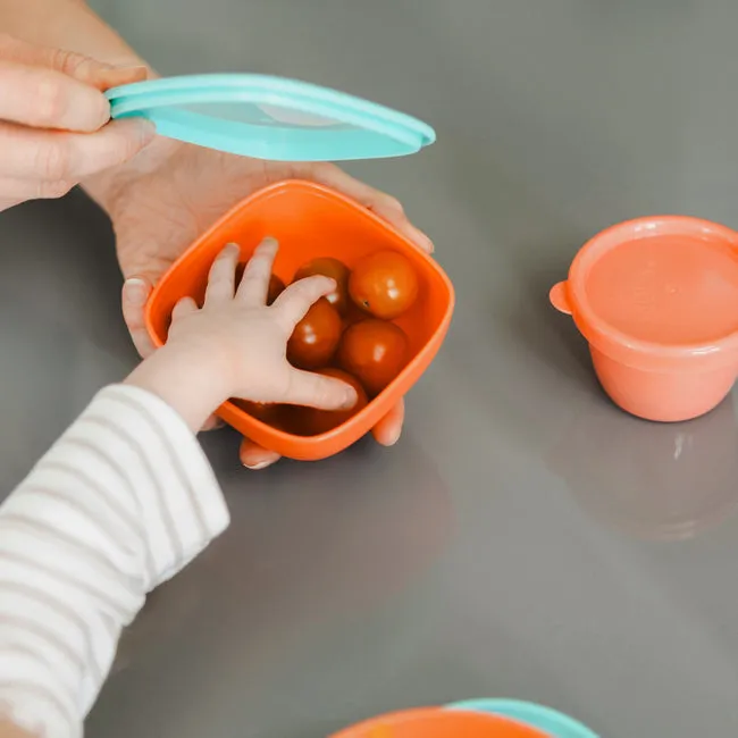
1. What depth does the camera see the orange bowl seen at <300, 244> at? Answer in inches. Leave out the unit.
22.9
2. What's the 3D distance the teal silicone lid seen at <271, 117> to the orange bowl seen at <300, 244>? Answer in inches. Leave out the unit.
4.0
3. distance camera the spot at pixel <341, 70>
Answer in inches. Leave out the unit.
27.7
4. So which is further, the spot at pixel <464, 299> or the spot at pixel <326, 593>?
spot at pixel <464, 299>
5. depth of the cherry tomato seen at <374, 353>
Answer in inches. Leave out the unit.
21.1
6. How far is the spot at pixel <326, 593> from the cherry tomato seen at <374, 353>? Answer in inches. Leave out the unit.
3.8
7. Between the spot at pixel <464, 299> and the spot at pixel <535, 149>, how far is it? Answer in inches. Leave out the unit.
4.0
